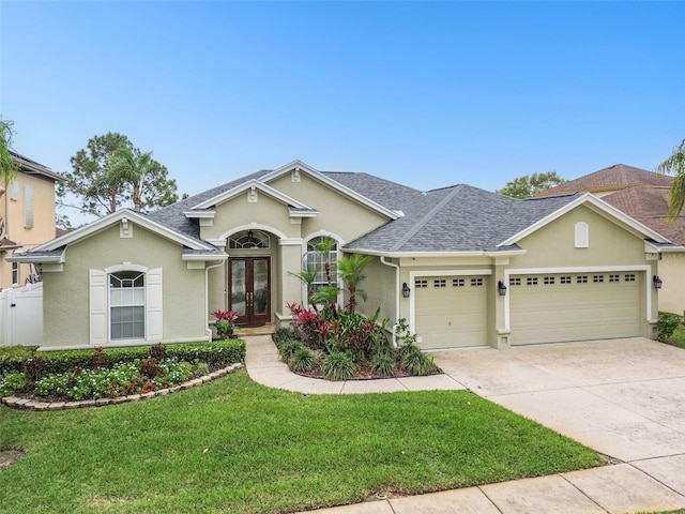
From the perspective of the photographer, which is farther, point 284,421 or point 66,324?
point 66,324

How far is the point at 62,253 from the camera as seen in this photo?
10484mm

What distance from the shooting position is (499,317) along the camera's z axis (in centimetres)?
1230

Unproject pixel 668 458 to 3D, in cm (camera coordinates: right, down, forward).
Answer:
(455, 281, 593)

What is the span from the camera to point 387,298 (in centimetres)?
1263

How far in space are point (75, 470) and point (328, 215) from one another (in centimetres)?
1127

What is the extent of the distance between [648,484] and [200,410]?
6.74 meters

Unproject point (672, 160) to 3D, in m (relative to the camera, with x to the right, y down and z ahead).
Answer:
(11.02, -3.23, 14.19)

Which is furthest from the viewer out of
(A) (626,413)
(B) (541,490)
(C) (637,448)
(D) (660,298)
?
(D) (660,298)

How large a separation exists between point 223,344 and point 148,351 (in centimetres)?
172

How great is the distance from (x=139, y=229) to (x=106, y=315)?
2.34m

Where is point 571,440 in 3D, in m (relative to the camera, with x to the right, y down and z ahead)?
(3.42, 2.75, 6.36)

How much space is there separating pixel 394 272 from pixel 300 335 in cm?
348

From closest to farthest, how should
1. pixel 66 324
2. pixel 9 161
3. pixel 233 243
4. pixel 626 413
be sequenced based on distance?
pixel 626 413
pixel 9 161
pixel 66 324
pixel 233 243

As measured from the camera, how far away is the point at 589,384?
30.0ft

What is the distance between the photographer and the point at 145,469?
5.56 metres

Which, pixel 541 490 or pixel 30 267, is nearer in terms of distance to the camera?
pixel 541 490

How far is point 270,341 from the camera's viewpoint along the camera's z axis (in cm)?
1332

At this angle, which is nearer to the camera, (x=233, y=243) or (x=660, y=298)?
(x=233, y=243)

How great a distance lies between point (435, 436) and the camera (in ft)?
21.1

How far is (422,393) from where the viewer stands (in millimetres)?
8555

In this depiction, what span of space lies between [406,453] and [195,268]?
7762 millimetres

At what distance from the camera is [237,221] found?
45.6 feet
